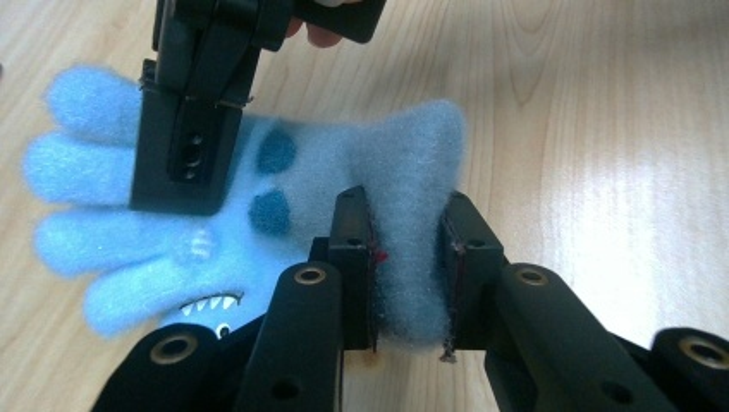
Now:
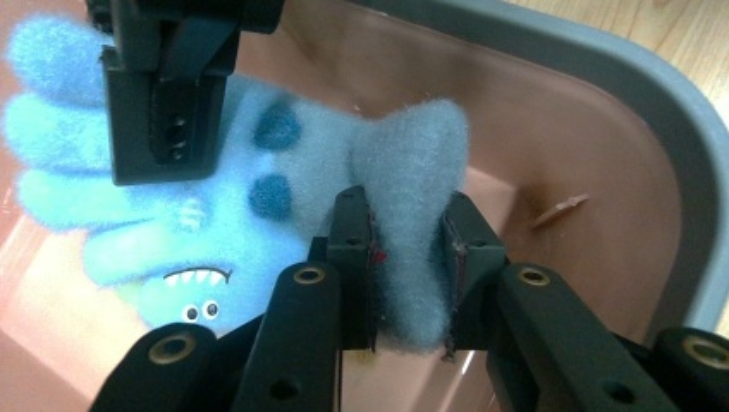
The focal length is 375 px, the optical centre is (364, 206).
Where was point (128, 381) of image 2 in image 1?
on the gripper
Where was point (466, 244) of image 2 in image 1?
on the gripper
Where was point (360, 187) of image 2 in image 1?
moved
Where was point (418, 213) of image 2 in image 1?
moved
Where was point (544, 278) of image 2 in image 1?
on the gripper
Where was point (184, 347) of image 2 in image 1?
on the gripper
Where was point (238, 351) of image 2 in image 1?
on the gripper
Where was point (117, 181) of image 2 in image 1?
moved
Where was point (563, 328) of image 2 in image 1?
on the gripper
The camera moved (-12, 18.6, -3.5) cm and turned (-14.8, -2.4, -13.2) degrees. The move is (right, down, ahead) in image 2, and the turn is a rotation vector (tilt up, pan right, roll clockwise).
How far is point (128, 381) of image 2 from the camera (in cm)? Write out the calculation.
Same point in image 1: it moves with the camera, so can't triangulate
Depth by eye: about 5.0 cm
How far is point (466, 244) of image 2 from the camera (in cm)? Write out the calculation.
Same point in image 1: it moves with the camera, so can't triangulate
Depth by eye: about 7.4 cm
